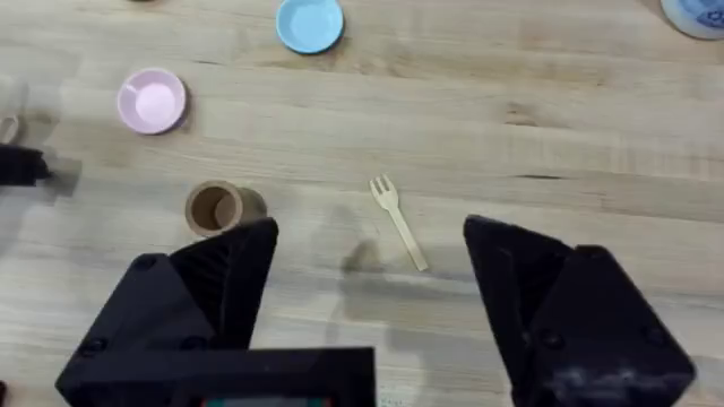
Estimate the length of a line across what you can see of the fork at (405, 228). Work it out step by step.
Actual size ≈ 10.4 cm
Opposite edges: (375, 177), (424, 258)
Size in pixels = √((424 - 375)² + (258 - 177)²) = 95 px
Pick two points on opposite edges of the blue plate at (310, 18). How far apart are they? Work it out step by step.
Actual size ≈ 7.7 cm
Opposite edges: (276, 27), (342, 27)
Size in pixels = 342 - 276 = 66 px
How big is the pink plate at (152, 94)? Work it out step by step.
Actual size ≈ 8.1 cm
Opposite edges: (118, 101), (186, 101)
Size in pixels = 186 - 118 = 68 px
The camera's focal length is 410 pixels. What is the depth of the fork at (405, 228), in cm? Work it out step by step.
Depth = focal length · actual size / size in pixels = 410 · 10.4 / 95 = 44.9 cm
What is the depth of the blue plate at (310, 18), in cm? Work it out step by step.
Depth = focal length · actual size / size in pixels = 410 · 7.7 / 66 = 47.8 cm
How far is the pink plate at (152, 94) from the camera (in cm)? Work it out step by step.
Depth = focal length · actual size / size in pixels = 410 · 8.1 / 68 = 48.8 cm
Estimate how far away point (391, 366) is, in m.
0.43
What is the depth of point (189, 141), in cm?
47.5
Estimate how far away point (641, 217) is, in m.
0.45
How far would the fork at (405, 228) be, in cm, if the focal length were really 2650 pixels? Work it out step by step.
Depth = focal length · actual size / size in pixels = 2650 · 10.4 / 95 = 290.1 cm
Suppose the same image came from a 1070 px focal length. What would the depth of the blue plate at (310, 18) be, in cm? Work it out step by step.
Depth = focal length · actual size / size in pixels = 1070 · 7.7 / 66 = 124.8 cm
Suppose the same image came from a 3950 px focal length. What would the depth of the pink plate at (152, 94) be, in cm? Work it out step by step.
Depth = focal length · actual size / size in pixels = 3950 · 8.1 / 68 = 470.5 cm
